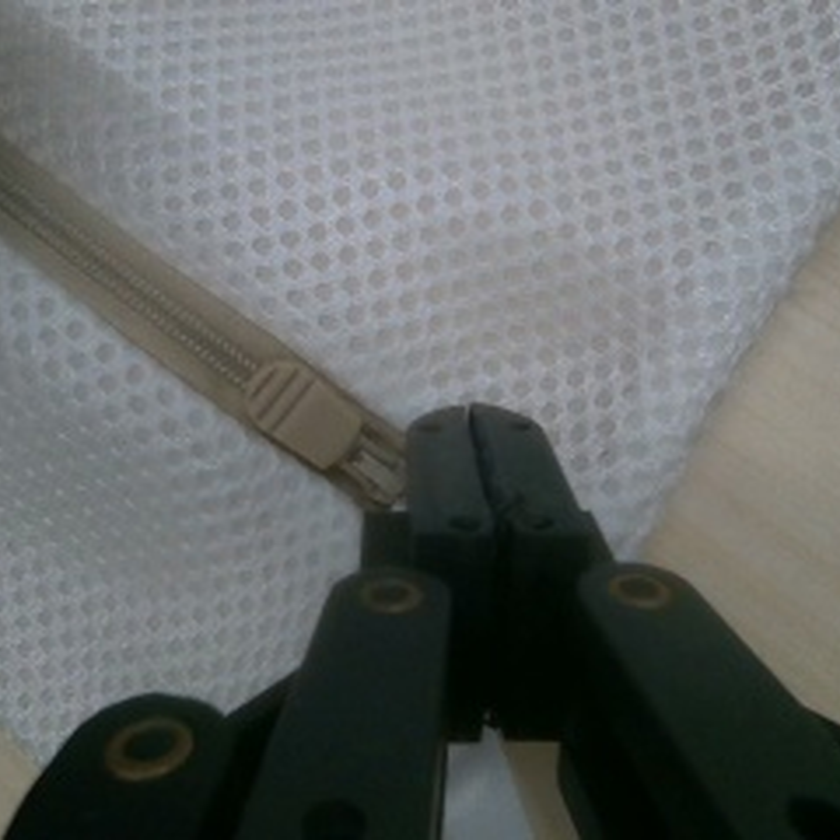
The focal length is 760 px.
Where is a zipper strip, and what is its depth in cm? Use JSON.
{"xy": [215, 348], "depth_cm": 11.5}
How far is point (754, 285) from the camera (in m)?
0.105
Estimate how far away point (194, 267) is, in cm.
11.8
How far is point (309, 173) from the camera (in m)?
0.115
